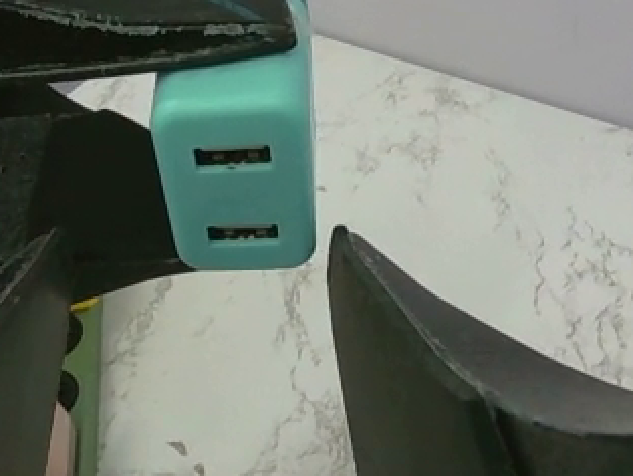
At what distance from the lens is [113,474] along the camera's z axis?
473 millimetres

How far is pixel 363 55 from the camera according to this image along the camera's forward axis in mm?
731

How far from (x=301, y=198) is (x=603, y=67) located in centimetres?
53.8

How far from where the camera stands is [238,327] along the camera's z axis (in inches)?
21.14

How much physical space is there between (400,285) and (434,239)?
460 mm

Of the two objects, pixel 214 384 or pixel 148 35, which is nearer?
pixel 148 35

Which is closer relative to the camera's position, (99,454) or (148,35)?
(148,35)

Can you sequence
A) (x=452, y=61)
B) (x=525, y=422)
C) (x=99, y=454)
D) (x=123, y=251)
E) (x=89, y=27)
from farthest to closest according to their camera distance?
(x=452, y=61) > (x=99, y=454) > (x=123, y=251) > (x=89, y=27) > (x=525, y=422)

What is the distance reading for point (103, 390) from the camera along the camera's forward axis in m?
0.513

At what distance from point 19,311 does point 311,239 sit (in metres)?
0.053

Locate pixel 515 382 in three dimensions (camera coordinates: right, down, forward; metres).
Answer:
(0.020, 0.014, 0.085)

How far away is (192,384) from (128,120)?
0.354 meters

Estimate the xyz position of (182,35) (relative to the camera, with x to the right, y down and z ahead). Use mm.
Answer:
(-21, -32, 120)

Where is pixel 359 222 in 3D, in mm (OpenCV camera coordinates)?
(30, -12, 590)

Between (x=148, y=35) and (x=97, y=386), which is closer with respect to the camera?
(x=148, y=35)

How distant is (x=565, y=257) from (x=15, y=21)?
0.489m

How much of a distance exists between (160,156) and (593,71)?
55.8 cm

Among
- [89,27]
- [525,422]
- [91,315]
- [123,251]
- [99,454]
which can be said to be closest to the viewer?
[525,422]

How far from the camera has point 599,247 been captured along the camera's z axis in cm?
55.7

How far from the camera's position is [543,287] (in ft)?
1.764

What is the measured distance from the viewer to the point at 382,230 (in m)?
0.583

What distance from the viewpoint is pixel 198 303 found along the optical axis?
0.553 meters

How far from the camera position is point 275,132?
123 millimetres
